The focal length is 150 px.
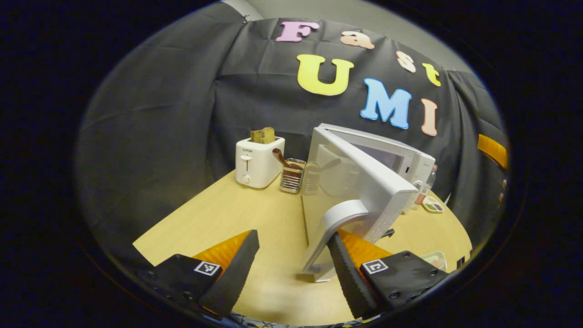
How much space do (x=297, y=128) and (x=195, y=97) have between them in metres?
0.633

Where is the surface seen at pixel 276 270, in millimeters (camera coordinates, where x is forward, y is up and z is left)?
(227, -239, 33)

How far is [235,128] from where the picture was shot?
81.9 cm

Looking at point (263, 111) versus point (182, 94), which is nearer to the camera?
point (182, 94)

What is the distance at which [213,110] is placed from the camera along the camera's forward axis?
2.468ft

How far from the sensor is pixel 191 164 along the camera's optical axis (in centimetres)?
70.6

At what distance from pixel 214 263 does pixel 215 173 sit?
999mm

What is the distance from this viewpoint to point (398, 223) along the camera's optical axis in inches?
15.44

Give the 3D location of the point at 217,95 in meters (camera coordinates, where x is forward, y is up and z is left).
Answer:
(0.717, 0.510, 0.466)

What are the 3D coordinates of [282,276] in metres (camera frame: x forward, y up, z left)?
(0.213, -0.246, 0.020)

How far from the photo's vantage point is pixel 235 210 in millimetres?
396

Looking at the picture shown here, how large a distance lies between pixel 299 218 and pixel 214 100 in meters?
0.877

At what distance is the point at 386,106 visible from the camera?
71.9 centimetres

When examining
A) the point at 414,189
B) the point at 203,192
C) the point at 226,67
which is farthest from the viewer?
the point at 226,67

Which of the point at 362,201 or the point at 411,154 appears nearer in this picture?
the point at 362,201

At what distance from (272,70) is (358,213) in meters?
0.927

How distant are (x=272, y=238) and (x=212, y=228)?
15.8 centimetres

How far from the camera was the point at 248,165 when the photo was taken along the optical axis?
493 millimetres

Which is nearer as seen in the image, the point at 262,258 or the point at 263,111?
the point at 262,258

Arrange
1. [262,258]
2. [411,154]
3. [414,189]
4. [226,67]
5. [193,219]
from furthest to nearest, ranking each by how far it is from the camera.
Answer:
[226,67] → [411,154] → [193,219] → [262,258] → [414,189]

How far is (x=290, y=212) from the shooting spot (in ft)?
1.423

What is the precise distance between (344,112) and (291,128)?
0.345 metres

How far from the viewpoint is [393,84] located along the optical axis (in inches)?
25.02
